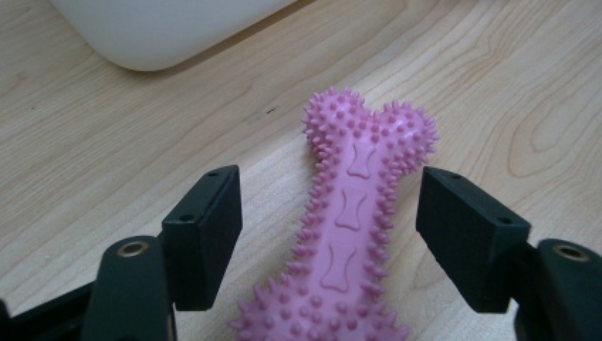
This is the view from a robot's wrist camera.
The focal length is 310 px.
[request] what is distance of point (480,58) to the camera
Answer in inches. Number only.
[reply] 7.3
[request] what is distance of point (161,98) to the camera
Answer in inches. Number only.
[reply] 6.6
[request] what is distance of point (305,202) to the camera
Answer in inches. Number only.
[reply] 5.5
